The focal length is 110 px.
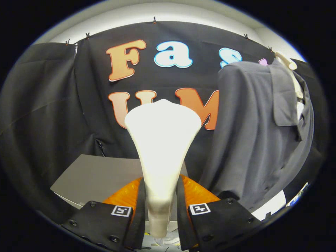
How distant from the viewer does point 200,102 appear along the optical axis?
691 millimetres

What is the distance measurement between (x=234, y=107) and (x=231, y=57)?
75.2 centimetres

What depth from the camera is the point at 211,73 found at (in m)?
0.625

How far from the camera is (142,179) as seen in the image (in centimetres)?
12.0

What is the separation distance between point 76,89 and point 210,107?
95.8 centimetres

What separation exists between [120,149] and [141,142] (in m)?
0.839

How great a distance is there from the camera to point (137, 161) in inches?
18.54

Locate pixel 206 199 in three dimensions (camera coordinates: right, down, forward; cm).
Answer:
(3.6, 7.5, 7.5)

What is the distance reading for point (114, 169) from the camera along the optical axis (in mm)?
412

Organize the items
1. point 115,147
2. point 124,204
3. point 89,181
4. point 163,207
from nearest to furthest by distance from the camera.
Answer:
point 124,204, point 163,207, point 89,181, point 115,147

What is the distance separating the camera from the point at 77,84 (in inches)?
21.82

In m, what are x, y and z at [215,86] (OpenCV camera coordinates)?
(0.316, -0.300, 0.655)

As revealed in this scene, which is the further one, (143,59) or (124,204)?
(143,59)

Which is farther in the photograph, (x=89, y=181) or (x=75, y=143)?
(x=75, y=143)

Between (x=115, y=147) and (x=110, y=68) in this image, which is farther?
(x=115, y=147)

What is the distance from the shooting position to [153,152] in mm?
118

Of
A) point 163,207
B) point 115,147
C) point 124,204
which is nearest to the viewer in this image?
point 124,204

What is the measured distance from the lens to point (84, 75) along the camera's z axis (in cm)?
54.4

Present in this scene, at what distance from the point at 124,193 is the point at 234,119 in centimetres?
19.9

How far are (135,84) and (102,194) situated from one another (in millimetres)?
679

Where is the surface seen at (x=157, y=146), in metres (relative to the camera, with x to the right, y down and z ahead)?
(-0.011, 0.026, 0.120)

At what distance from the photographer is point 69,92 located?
51.9 cm

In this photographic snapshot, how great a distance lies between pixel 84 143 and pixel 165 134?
2.845 feet
